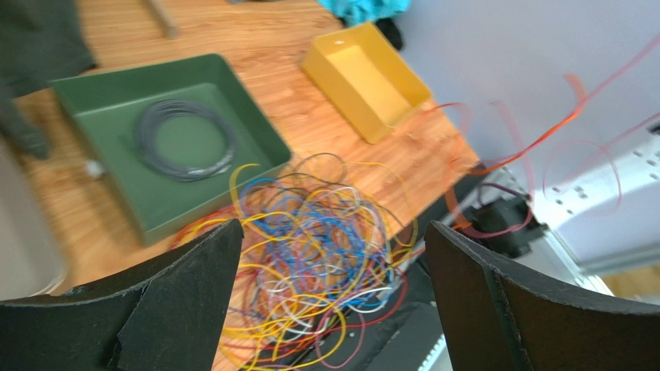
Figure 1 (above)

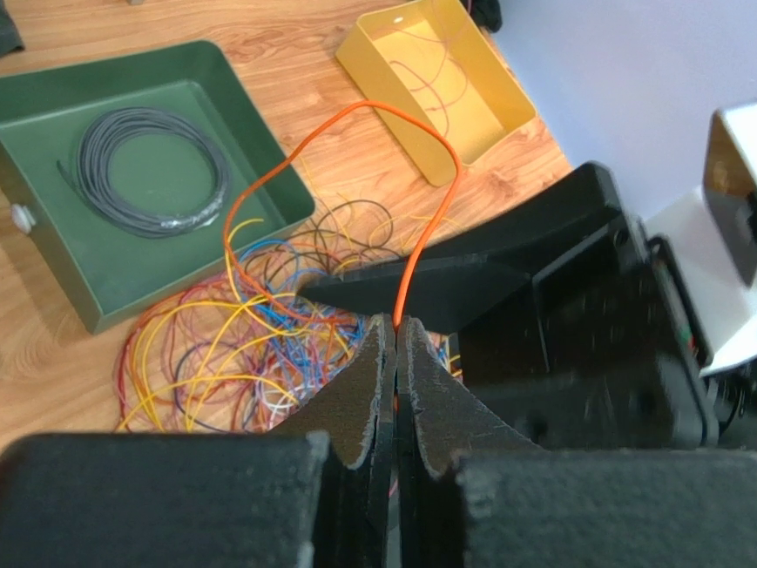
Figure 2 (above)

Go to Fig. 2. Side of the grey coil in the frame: left.
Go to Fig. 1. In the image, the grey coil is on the left.
